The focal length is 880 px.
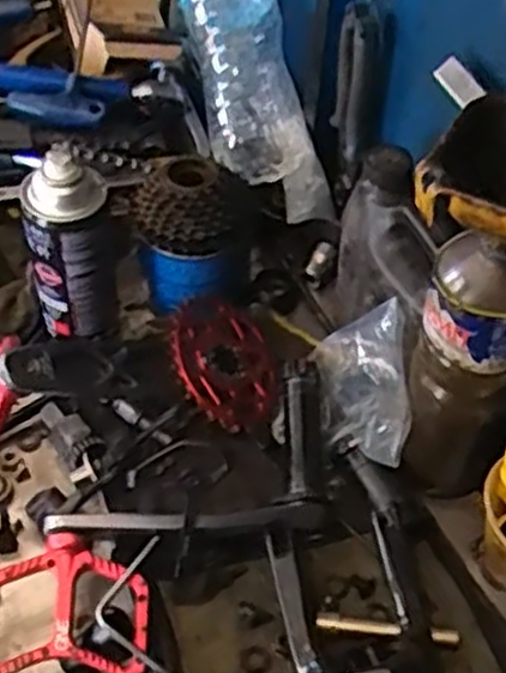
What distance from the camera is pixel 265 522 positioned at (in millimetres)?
615

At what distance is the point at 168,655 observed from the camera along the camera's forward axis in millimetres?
572

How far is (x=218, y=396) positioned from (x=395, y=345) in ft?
0.511

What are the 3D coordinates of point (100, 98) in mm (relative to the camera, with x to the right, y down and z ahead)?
(-138, -214, 830)

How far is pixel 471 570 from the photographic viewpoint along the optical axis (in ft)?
2.134

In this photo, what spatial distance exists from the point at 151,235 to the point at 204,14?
23.8cm

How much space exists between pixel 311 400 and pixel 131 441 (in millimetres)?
145

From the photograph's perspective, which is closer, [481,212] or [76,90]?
[481,212]

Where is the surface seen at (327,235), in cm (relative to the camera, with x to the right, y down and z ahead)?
(6.9, -9.1, 81.1)

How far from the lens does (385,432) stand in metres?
0.638

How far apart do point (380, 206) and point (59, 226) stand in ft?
0.776

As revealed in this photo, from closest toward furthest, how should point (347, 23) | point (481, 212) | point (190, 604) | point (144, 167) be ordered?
point (481, 212) → point (190, 604) → point (347, 23) → point (144, 167)

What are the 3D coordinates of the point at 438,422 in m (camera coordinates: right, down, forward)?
(0.132, 0.062, 0.618)

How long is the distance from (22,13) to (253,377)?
47.8 centimetres

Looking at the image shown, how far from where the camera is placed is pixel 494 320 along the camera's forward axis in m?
0.512

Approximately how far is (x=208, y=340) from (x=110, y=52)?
0.292 metres

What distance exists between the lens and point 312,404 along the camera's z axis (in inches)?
26.83

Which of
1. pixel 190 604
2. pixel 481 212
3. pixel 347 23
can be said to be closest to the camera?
pixel 481 212

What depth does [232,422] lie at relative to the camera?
697 mm

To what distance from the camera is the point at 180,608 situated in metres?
0.615

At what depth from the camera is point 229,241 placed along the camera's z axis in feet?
2.403

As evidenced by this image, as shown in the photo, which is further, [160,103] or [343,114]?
[160,103]

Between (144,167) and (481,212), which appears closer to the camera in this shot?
(481,212)
